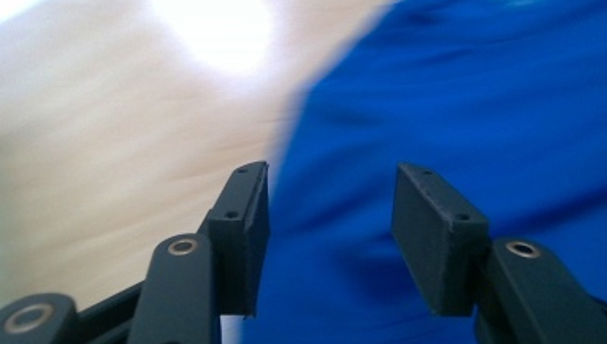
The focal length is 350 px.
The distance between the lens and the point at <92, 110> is 23 cm.
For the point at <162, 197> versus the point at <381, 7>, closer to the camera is the point at <162, 197>.
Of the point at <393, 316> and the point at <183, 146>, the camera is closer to the point at <393, 316>.
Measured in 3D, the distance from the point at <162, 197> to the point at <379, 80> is 14 cm.
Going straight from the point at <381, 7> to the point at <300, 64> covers 7 cm.
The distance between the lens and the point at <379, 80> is 20 cm.
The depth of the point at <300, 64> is 22 cm.
